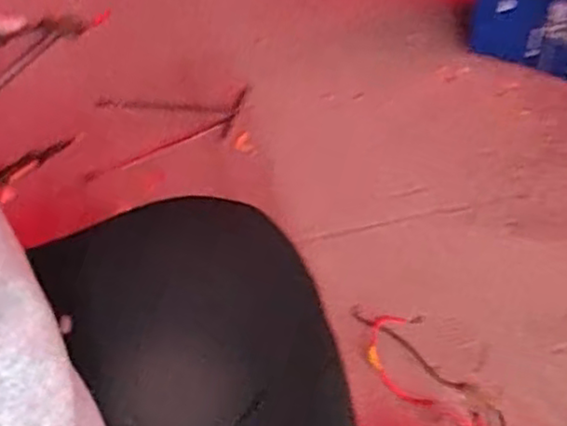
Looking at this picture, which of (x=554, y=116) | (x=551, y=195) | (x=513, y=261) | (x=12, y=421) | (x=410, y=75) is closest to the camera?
(x=12, y=421)

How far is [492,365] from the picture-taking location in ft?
2.71

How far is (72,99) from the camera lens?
4.240 feet

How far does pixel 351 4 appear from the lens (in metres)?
1.64

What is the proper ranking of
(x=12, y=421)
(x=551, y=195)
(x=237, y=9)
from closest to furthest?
(x=12, y=421), (x=551, y=195), (x=237, y=9)

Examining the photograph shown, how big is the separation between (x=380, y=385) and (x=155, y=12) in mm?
1272

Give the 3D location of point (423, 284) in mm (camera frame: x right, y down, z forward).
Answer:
(195, 102, 945)

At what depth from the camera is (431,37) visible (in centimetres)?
149.4

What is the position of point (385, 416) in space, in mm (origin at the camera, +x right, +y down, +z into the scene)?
(120, 238, 772)

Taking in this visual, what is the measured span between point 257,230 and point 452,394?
1.757 feet

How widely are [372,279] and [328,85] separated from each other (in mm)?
557

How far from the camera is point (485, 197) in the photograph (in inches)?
42.16

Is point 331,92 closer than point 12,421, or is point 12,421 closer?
point 12,421

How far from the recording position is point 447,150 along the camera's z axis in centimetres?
119.4

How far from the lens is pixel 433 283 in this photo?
3.106 feet

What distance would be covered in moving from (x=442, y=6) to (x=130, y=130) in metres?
0.74

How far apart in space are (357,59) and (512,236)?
1.846ft

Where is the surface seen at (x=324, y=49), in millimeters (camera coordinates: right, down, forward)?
(84, -339, 1453)

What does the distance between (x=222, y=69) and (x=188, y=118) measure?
317 mm

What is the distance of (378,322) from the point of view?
34.25 inches

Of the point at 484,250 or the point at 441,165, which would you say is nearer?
the point at 484,250

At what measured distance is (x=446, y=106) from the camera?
129.2 cm
